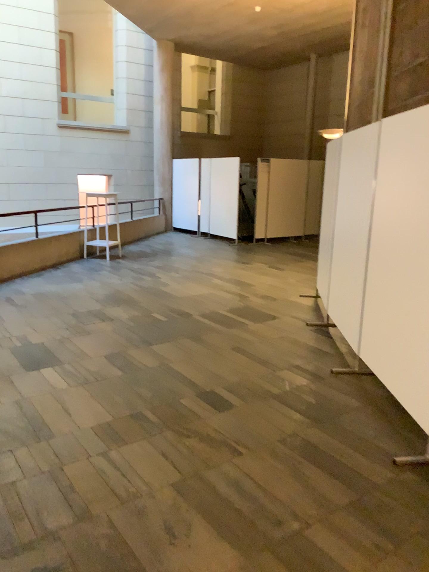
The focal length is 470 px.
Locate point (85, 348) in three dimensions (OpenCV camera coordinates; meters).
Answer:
(-1.14, 0.61, 4.17)

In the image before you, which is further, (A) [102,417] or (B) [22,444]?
(A) [102,417]

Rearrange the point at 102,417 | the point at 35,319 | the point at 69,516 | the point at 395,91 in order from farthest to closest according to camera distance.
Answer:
the point at 35,319 > the point at 395,91 > the point at 102,417 > the point at 69,516

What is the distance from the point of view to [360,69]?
4.49 meters

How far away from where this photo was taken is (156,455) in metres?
2.61

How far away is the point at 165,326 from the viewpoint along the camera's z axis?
4.77m

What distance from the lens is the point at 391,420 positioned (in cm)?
307

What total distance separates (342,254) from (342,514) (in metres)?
2.59

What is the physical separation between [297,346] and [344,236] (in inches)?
42.7

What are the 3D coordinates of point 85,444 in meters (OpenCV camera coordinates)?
(-0.73, 0.94, 2.69)

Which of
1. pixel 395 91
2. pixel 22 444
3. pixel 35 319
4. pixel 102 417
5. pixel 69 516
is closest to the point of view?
pixel 69 516

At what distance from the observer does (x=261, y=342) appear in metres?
4.44

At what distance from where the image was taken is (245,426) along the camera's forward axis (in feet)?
9.65

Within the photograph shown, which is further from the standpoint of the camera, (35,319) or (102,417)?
(35,319)

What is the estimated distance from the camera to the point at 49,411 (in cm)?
306

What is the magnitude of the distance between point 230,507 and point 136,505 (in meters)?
0.44

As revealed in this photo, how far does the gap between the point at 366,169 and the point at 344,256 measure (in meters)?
0.91

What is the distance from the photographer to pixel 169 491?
7.61 feet

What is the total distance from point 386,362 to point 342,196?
179 cm

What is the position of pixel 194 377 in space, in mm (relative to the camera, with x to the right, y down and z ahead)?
(-147, 750, 3621)

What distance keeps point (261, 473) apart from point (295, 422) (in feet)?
1.97

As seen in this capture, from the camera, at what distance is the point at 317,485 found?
2.40 meters
